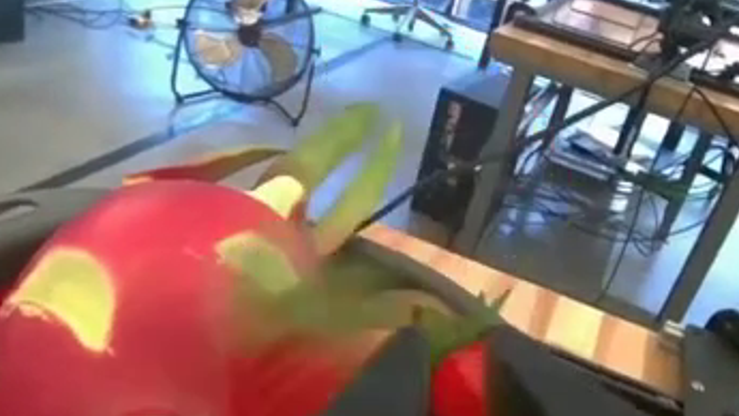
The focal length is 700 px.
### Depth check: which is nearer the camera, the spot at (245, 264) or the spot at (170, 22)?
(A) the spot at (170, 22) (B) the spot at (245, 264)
B

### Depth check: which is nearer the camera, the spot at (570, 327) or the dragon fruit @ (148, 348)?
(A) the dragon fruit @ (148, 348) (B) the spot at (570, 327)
A

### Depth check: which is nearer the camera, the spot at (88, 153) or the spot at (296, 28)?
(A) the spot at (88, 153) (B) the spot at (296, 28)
A

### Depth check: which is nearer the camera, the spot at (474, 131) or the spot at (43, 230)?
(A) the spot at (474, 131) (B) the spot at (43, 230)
B

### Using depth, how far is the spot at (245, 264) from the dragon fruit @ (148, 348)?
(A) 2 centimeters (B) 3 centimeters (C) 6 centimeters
B

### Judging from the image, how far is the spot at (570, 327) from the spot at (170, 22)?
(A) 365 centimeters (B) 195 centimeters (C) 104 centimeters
A

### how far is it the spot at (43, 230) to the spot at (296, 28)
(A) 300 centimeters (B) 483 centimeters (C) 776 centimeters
A

